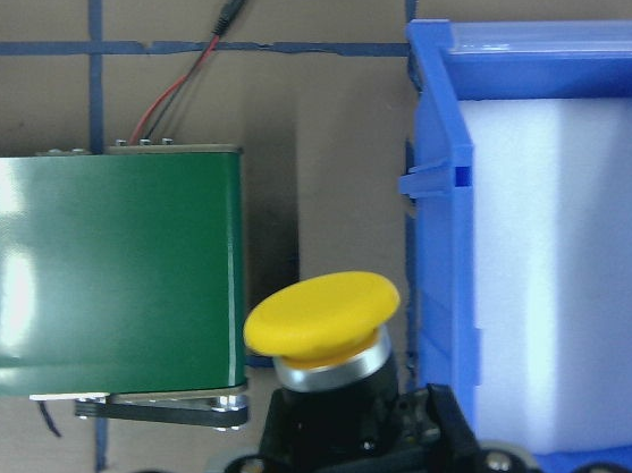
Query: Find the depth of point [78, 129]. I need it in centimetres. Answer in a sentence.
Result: From where the picture was taken, point [78, 129] is about 39.7cm away.
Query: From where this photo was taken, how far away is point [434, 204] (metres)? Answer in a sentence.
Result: From where the picture was taken, point [434, 204] is about 0.327m away.
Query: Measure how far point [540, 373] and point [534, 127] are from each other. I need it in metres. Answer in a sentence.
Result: The distance separating point [540, 373] and point [534, 127] is roughly 0.180m.
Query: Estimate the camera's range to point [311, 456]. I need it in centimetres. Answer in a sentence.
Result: Along the camera's viewing axis, point [311, 456] is 13.2cm out.
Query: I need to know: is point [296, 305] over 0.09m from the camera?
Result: yes
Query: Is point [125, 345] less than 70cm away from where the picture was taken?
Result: yes
